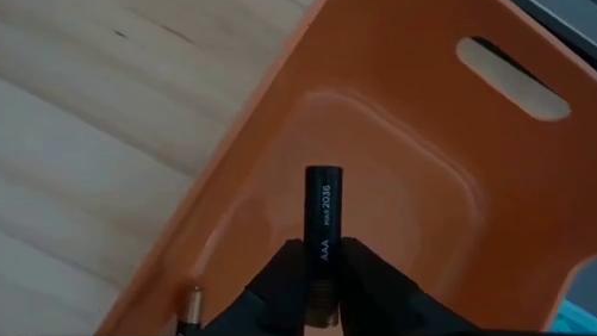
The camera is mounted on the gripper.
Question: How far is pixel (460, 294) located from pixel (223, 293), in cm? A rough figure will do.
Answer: Approximately 11 cm

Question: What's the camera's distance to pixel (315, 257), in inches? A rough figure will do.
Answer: Approximately 4 in

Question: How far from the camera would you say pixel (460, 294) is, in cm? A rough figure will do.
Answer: Approximately 19 cm

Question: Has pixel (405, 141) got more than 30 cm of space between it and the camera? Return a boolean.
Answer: False

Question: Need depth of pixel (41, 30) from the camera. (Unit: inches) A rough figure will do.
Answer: Approximately 6 in

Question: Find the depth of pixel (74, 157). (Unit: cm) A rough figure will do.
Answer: Approximately 16 cm

